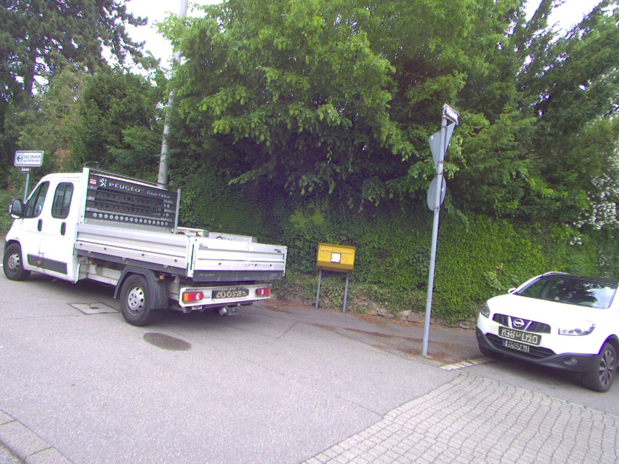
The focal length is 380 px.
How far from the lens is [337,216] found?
29.7 feet

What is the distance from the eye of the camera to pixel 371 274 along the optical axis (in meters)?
8.96

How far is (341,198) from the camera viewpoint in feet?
28.0

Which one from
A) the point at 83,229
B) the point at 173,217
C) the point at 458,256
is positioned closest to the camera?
the point at 83,229

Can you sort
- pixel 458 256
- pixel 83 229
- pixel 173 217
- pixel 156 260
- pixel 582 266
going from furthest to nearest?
pixel 582 266
pixel 458 256
pixel 173 217
pixel 83 229
pixel 156 260

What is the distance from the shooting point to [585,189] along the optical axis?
392 inches

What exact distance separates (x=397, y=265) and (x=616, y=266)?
22.6 ft

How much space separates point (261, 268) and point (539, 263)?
728cm

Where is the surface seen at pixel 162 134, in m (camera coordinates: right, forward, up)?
(-4.10, 10.59, 2.62)

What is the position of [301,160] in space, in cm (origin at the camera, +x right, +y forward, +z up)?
(-16, 792, 142)

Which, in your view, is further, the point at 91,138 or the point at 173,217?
the point at 91,138

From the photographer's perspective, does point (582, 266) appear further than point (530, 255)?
Yes

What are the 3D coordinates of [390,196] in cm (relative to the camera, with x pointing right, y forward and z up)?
(178, 850, 76)

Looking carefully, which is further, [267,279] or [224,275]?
[267,279]

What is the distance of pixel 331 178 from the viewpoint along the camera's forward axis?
8.53m

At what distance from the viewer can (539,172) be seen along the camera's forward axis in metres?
8.94

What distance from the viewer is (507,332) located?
5826mm

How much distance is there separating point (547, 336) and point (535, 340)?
23cm

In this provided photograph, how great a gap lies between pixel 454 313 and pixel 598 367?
12.3 ft

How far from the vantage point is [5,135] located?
665 inches

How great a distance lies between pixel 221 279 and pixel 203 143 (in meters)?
5.09

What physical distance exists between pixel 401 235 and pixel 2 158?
18.7m

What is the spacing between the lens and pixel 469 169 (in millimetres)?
7518
